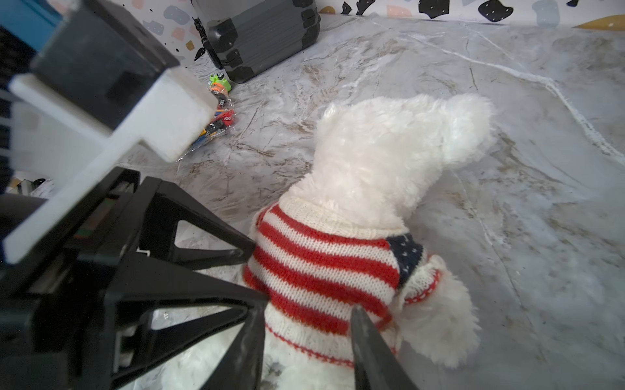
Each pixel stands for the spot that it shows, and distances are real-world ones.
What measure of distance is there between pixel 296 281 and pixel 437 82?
13.17 inches

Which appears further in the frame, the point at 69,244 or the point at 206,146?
the point at 206,146

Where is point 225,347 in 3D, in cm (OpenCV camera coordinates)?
(-6.0, 10.7, 16.2)

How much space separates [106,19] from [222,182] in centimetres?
27.2

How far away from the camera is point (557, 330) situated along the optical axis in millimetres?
160

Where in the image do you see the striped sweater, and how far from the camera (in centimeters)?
(321, 270), 13.4 centimeters

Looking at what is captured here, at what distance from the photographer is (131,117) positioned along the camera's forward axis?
75mm

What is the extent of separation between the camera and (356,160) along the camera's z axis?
165mm

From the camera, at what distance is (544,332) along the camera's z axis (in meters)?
0.162

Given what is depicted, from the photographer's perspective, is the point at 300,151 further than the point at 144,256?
Yes

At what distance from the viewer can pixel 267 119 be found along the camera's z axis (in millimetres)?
377

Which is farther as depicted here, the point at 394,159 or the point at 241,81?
the point at 241,81

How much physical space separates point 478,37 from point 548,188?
26.8 centimetres

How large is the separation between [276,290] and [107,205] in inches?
4.02

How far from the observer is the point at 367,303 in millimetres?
126

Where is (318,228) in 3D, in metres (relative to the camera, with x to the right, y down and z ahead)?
(0.007, 0.023, 0.146)

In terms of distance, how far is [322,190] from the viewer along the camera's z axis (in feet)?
0.537

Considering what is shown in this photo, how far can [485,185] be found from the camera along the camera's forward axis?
22.7 centimetres
